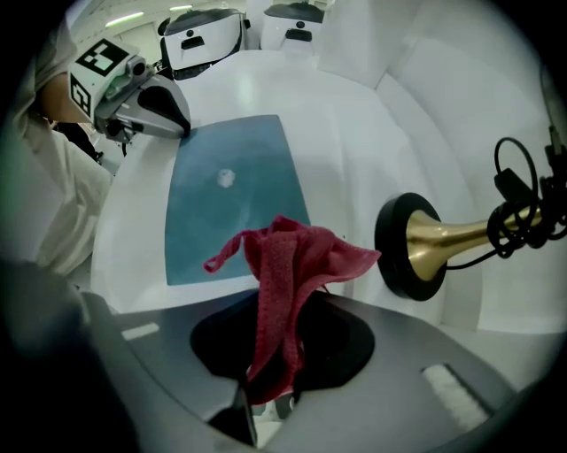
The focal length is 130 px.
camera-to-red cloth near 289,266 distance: 86 mm.
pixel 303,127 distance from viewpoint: 183 mm.
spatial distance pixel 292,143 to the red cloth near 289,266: 161 mm.
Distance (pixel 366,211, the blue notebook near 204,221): 181 mm.
